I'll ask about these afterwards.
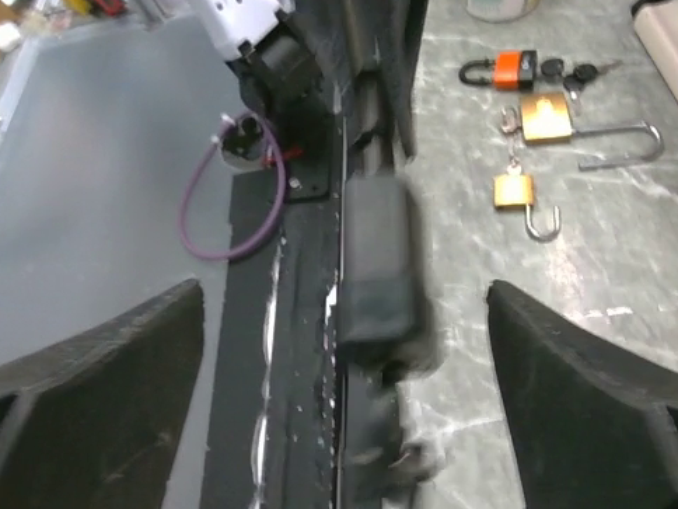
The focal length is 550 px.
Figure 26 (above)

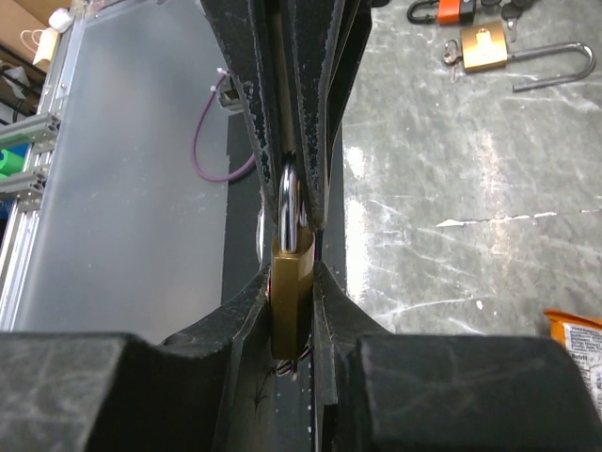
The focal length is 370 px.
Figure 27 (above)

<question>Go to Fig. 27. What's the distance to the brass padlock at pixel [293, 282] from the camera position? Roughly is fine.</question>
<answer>About 4 in</answer>
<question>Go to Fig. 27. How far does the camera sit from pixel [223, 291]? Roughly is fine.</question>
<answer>About 18 in</answer>
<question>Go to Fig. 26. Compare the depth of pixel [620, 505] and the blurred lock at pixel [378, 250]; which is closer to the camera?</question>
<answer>Pixel [620, 505]</answer>
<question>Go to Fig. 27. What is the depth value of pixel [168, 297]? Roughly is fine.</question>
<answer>About 19 in</answer>
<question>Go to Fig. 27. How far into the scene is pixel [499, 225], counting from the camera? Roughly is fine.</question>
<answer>About 15 in</answer>
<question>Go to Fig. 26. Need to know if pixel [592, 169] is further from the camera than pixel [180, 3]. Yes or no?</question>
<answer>No</answer>
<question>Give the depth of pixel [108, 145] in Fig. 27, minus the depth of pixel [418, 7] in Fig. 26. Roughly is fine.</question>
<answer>17 in</answer>
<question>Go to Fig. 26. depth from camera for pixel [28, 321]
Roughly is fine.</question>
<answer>About 25 in</answer>
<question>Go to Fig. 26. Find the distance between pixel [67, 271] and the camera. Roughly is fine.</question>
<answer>About 25 in</answer>
